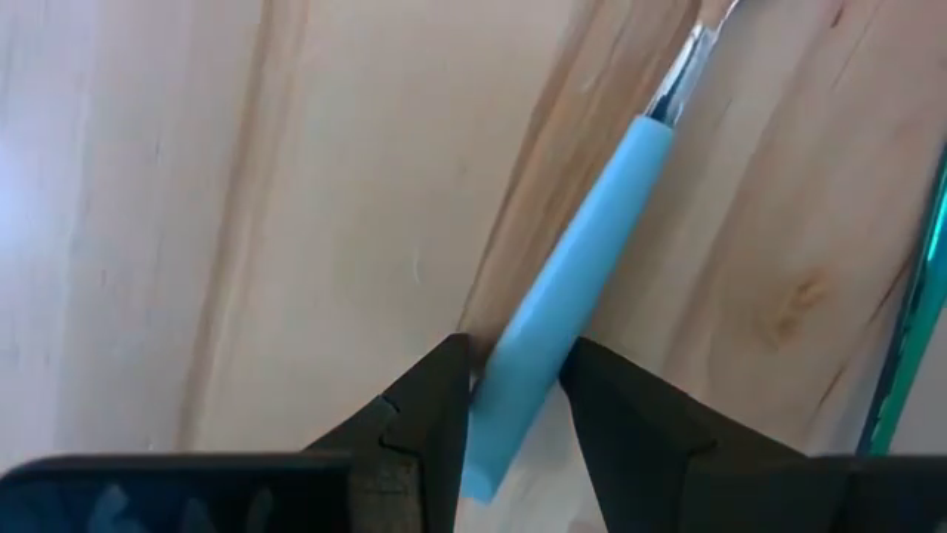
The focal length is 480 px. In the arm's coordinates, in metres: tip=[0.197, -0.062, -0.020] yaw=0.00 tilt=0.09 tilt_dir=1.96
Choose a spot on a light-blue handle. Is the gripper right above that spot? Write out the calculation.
Light-blue handle: pixel (570, 282)
Going straight down, the gripper lands at: (522, 354)
Gap right in the image ≈ 0.008 m
Gap up in the image ≈ 0.021 m
Image right, in the arm's axes = (cos(yaw), sin(yaw)) = (cos(0.00), sin(0.00)) = (1.000, 0.000)
Image up, in the arm's axes = (-sin(yaw), cos(yaw)) = (0.000, 1.000)
Move = gap right × image right + gap up × image up = 0.008 × (1.000, 0.000) + 0.021 × (0.000, 1.000) = (0.008, 0.021) m
Target = tip + move = (0.197, -0.062) + (0.008, 0.021) = (0.205, -0.041) m
Length of the move = √(0.008² + 0.021²) = 0.022 m
Lined up (within 0.02 m)? 0.022 ≥ 0.02, so no
